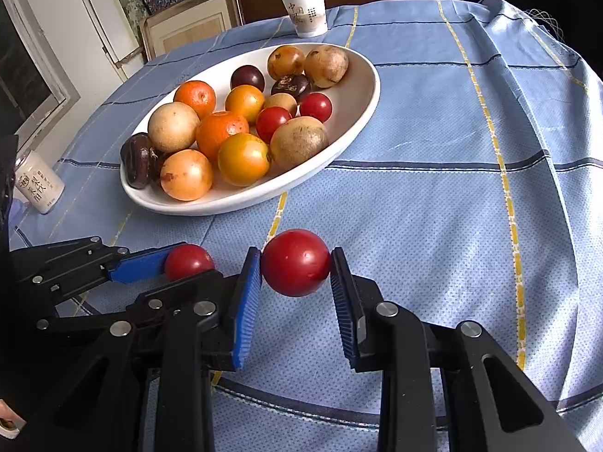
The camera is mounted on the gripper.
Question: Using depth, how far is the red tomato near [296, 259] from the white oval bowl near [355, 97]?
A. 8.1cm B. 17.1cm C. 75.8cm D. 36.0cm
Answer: B. 17.1cm

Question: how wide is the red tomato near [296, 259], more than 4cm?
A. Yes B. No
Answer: B. No

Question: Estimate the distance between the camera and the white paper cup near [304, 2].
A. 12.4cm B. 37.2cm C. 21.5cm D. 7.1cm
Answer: B. 37.2cm

